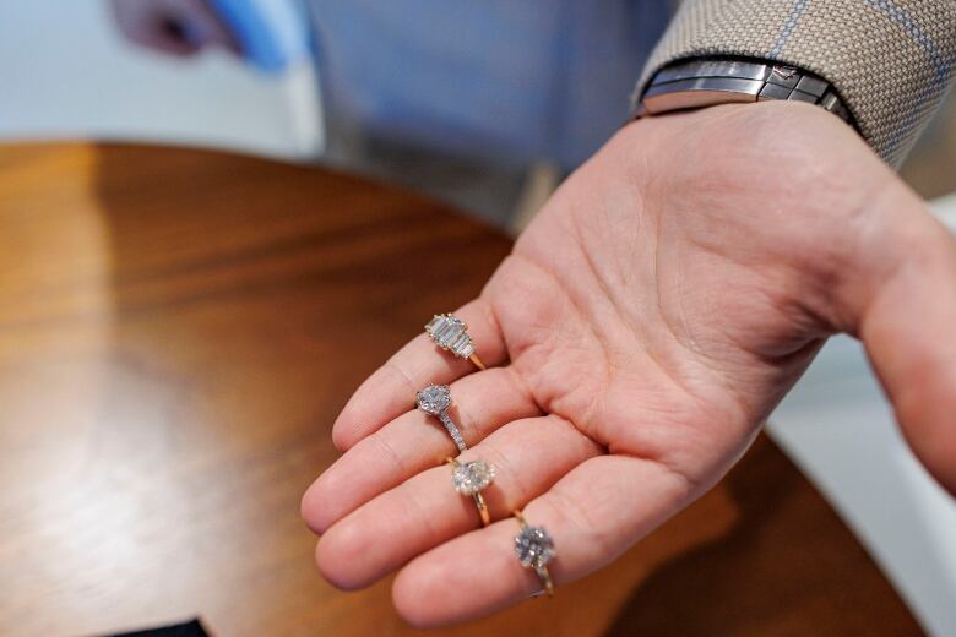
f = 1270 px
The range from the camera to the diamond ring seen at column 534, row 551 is 28.7 cm.
